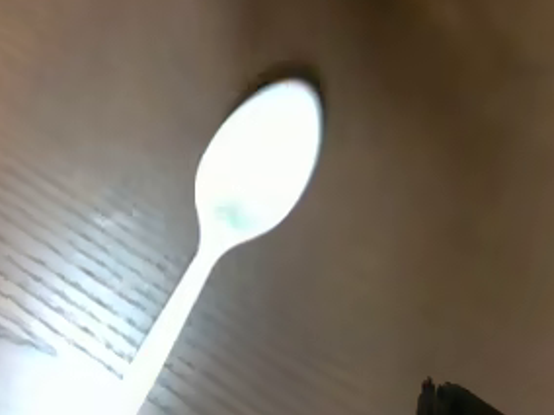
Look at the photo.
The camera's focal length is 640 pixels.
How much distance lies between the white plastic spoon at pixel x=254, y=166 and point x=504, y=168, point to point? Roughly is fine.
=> about 93 mm
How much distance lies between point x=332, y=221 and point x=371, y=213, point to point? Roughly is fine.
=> about 15 mm
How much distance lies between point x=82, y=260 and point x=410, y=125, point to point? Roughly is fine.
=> about 133 mm
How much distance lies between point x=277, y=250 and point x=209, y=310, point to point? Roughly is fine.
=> about 36 mm
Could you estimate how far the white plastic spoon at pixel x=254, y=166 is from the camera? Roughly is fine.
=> about 225 mm
